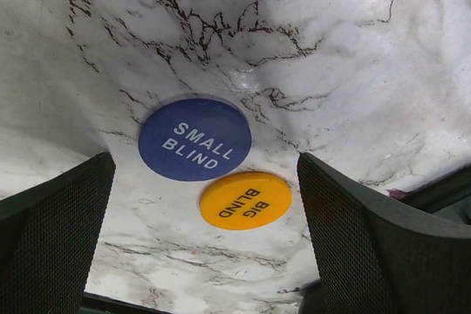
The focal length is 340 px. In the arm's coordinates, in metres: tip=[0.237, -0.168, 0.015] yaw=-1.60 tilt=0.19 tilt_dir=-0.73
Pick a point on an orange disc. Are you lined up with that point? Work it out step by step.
Orange disc: at (245, 200)
Spot straight below the gripper: (203, 155)
Offset right in the image ~ 0.020 m
Offset up in the image ~ -0.035 m
Image right, in the arm's axes = (cos(yaw), sin(yaw)) = (cos(-1.60), sin(-1.60)) = (-0.029, -1.000)
Image up, in the arm's axes = (-sin(yaw), cos(yaw)) = (1.000, -0.029)
Move = offset right * image right + offset up * image up = 0.020 * (-0.029, -1.000) + (-0.035) * (1.000, -0.029) = (-0.036, -0.019) m
New position = tip + move = (0.237, -0.168) + (-0.036, -0.019) = (0.201, -0.187) m
Distance to move = sqrt((-0.036)**2 + (-0.019)**2) = 0.041 m
Lined up (within 0.02 m)? 0.041 >= 0.02, so no
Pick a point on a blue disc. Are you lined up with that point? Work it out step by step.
Blue disc: at (194, 139)
Spot straight below the gripper: (203, 155)
Offset right in the image ~ -0.003 m
Offset up in the image ~ 0.011 m
Image right, in the arm's axes = (cos(yaw), sin(yaw)) = (cos(-1.60), sin(-1.60)) = (-0.029, -1.000)
Image up, in the arm's axes = (-sin(yaw), cos(yaw)) = (1.000, -0.029)
Move = offset right * image right + offset up * image up = -0.003 * (-0.029, -1.000) + 0.011 * (1.000, -0.029) = (0.011, 0.003) m
New position = tip + move = (0.237, -0.168) + (0.011, 0.003) = (0.248, -0.165) m
Distance to move = sqrt(0.011**2 + 0.003**2) = 0.011 m
Lined up (within 0.02 m)? 0.011 < 0.02, so yes
